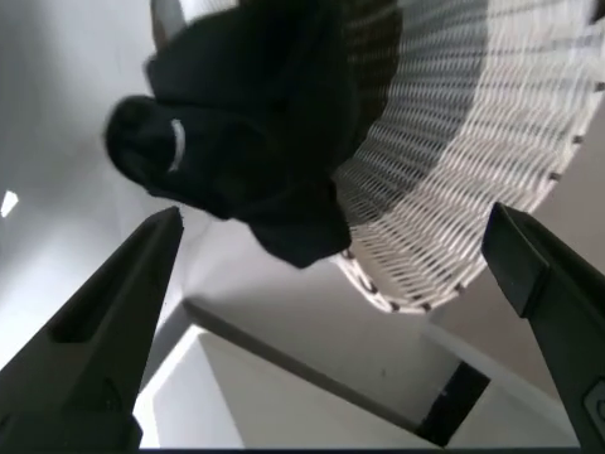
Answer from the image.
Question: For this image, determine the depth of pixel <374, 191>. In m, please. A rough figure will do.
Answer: 0.50m

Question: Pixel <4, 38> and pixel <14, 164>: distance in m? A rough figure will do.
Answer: 0.16m

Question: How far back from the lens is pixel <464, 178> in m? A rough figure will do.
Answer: 0.42m

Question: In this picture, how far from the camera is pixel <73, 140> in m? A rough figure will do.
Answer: 0.58m

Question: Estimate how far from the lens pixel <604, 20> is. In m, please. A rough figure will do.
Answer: 0.33m

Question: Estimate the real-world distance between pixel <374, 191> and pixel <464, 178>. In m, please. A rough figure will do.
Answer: 0.11m

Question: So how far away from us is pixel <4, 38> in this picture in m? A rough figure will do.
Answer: 0.52m

